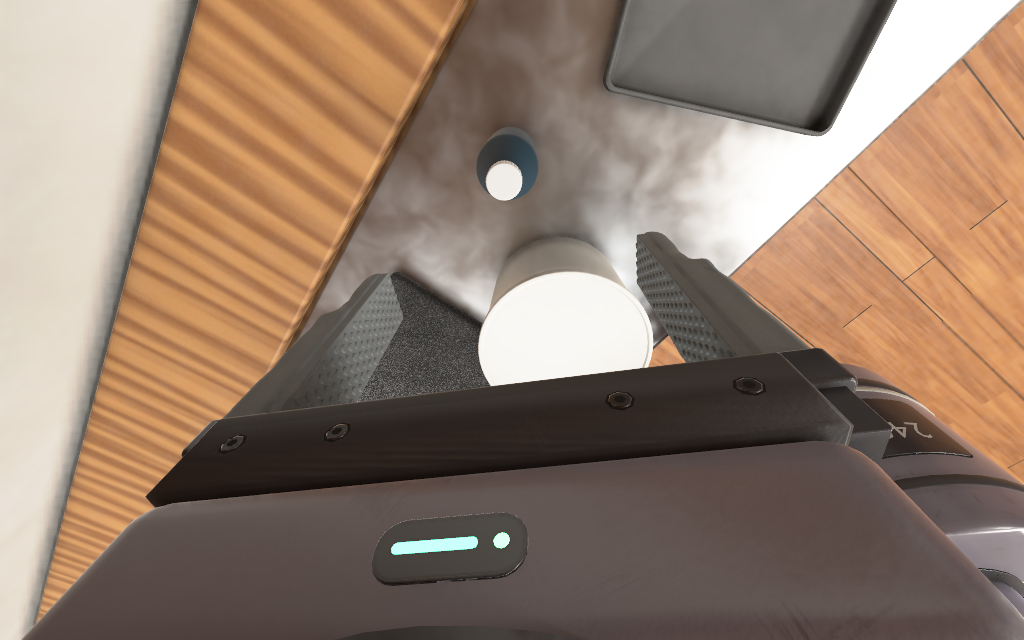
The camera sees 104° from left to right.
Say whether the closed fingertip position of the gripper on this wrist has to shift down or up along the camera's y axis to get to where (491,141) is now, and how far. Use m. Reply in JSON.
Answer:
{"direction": "up", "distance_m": 0.170}

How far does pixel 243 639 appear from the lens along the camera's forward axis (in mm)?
44

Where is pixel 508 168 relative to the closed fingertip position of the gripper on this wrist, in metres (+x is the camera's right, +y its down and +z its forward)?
(-0.004, -0.119, 0.185)

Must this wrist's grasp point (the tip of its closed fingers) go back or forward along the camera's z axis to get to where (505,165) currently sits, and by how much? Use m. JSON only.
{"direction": "forward", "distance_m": 0.184}

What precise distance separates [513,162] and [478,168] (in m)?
0.055

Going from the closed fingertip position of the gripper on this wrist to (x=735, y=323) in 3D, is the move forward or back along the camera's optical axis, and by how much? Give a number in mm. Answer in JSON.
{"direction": "back", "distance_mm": 84}

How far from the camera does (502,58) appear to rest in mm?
515

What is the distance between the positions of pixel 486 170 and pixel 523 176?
1.52 inches

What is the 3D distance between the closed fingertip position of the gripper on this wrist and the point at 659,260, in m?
0.066

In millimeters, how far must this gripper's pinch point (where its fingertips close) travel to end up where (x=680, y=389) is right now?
124

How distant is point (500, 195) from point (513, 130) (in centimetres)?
15.4

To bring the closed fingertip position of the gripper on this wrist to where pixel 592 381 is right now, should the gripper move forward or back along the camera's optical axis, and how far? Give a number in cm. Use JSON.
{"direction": "back", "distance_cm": 11.1}

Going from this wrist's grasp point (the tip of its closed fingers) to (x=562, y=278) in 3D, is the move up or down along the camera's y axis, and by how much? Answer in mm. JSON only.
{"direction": "up", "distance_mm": 30}

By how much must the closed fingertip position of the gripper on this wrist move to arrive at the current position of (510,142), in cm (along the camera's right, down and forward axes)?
(-0.2, -16.5, 23.6)

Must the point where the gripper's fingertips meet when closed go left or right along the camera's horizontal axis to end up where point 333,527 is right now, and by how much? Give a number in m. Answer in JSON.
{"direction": "left", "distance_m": 0.025}

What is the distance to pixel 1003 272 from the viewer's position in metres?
1.585

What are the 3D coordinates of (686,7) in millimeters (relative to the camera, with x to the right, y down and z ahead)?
(207, -371, 481)

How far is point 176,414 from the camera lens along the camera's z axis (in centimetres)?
79.4

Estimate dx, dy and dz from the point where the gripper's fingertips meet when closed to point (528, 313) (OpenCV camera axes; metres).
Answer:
(0.020, 0.011, 0.315)

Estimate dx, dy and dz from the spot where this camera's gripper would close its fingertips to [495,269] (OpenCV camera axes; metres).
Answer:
(-0.027, -0.062, 0.468)
